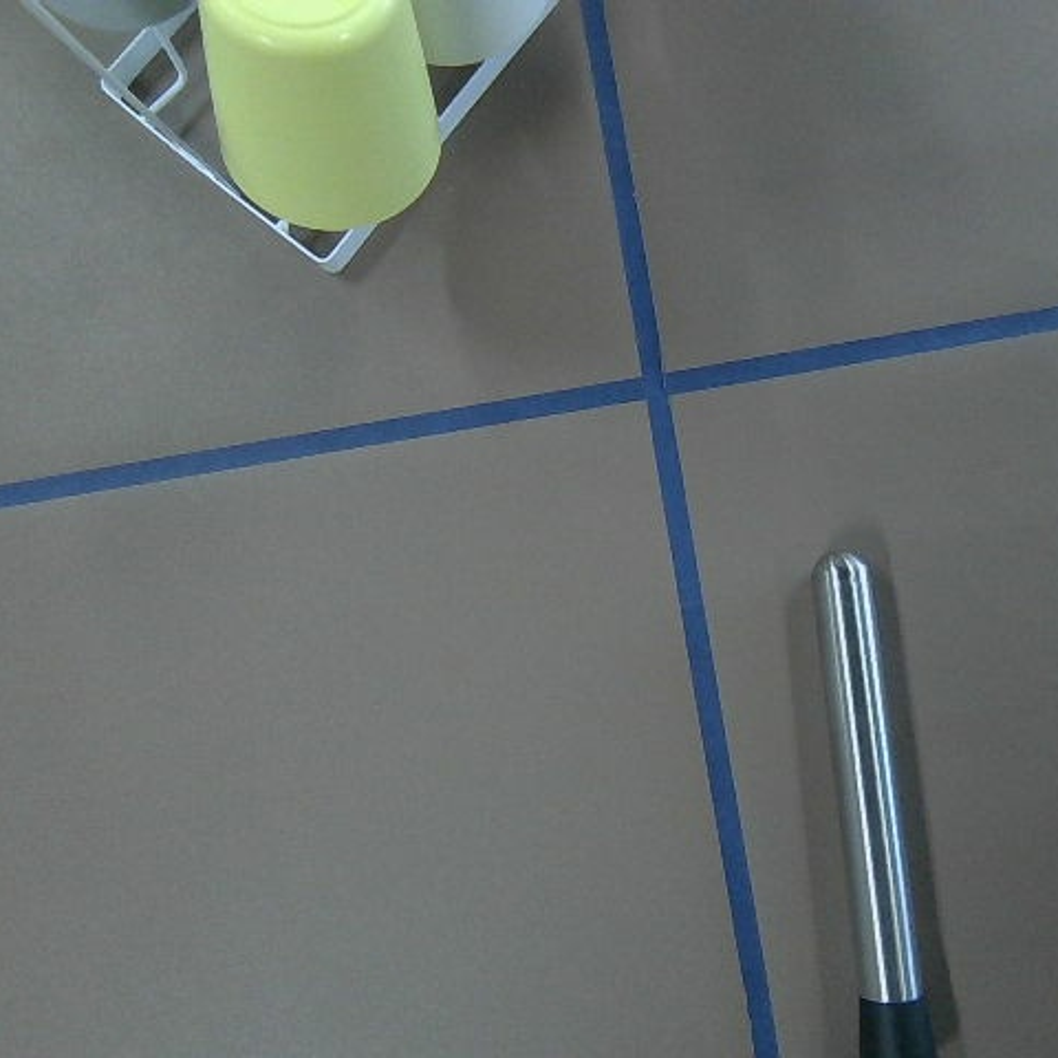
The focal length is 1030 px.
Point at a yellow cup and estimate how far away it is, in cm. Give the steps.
Pixel: (320, 82)
Opposite edges: (219, 124), (430, 89)
Span in the image = sqrt((430 - 219)^2 + (124 - 89)^2) = 214 px
True span ≈ 6.7 cm
Depth = focal length * true span / span in the image = 1030 * 6.7 / 214 = 32.2 cm
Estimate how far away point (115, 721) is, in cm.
43.0
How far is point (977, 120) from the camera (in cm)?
43.6
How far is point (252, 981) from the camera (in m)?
0.421
